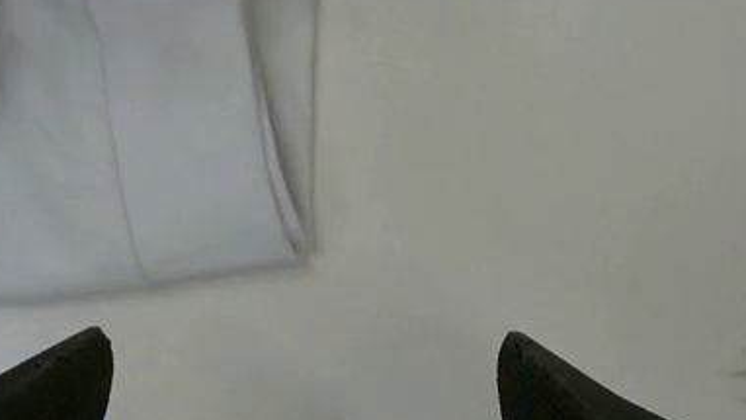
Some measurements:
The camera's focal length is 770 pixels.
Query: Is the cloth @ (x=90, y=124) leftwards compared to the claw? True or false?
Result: True
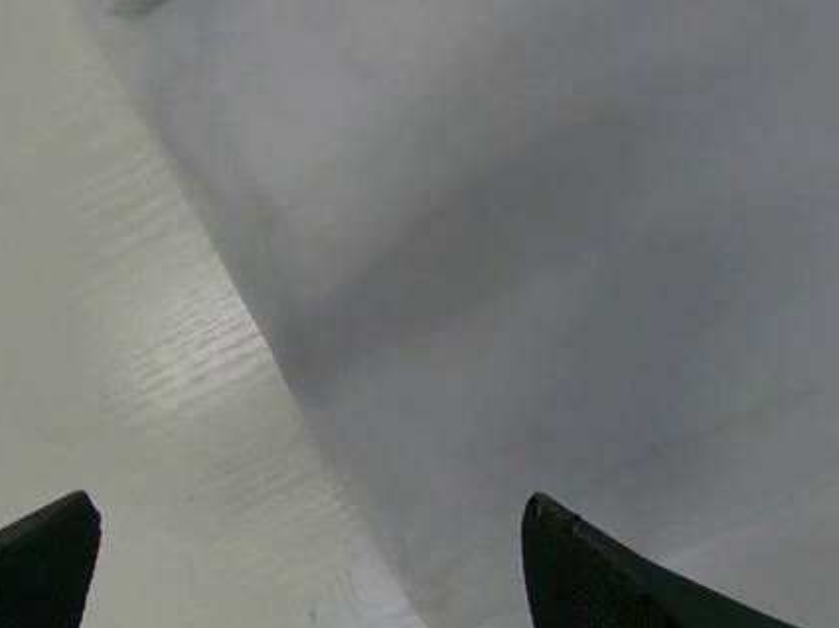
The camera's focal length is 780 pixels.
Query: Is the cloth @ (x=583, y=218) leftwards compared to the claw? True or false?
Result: False
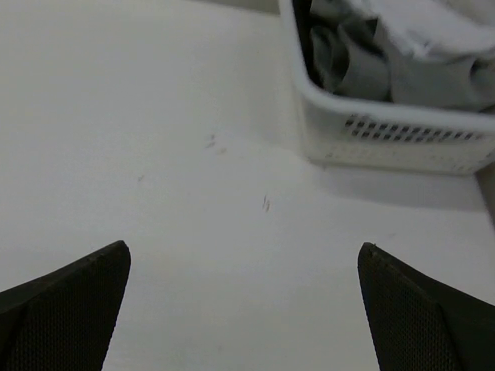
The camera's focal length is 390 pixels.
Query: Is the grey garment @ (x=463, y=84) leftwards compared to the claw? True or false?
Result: False
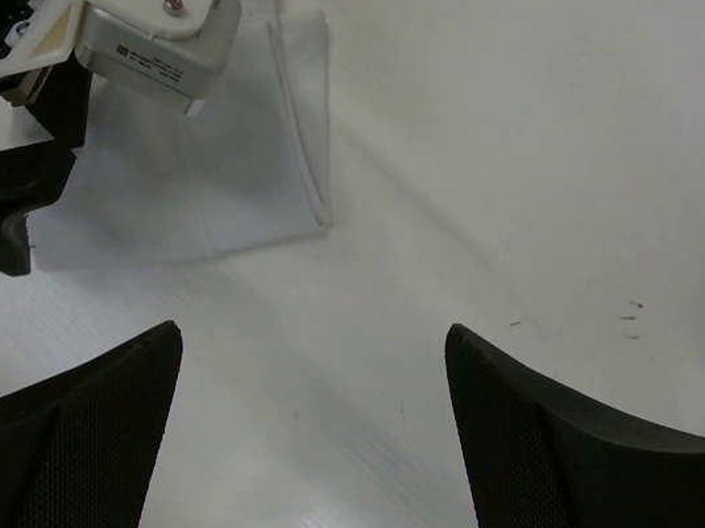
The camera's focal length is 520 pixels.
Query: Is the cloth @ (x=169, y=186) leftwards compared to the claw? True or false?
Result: True
